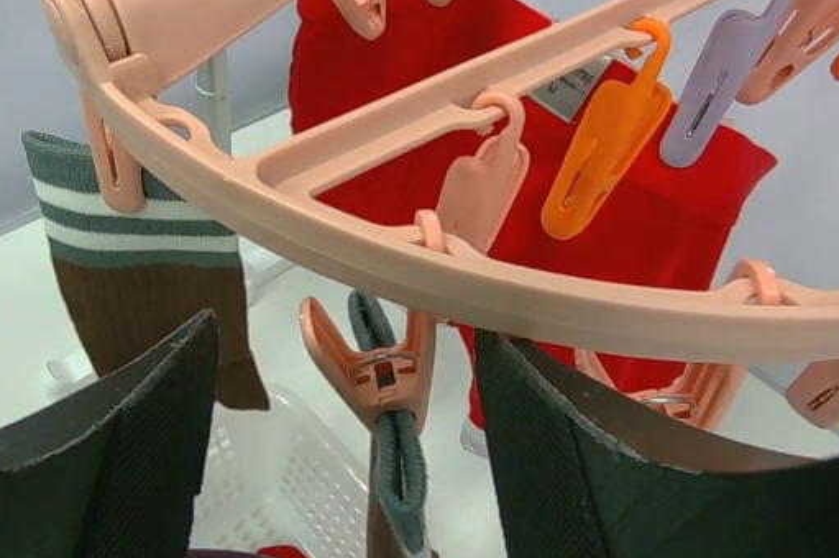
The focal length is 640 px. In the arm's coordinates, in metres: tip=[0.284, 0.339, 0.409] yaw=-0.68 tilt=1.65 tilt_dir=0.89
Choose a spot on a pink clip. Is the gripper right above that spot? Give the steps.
Pink clip: pixel (380, 373)
Going straight down, the gripper lands at: (341, 339)
Gap right in the picture ≈ 0.010 m
Gap up in the picture ≈ -0.007 m
Picture right, in the arm's axes = (cos(yaw), sin(yaw)) = (cos(-0.68), sin(-0.68)) = (0.778, -0.629)
Picture up, in the arm's axes = (-sin(yaw), cos(yaw)) = (0.629, 0.778)
Move = gap right * picture right + gap up * picture up = 0.010 * (0.778, -0.629) + (-0.007) * (0.629, 0.778) = (0.003, -0.012) m
Target = tip + move = (0.284, 0.339) + (0.003, -0.012) = (0.287, 0.327) m
Length of the move = sqrt(0.003^2 + (-0.012)^2) = 0.012 m
Lined up (within 0.02 m)? 0.012 < 0.02, so yes
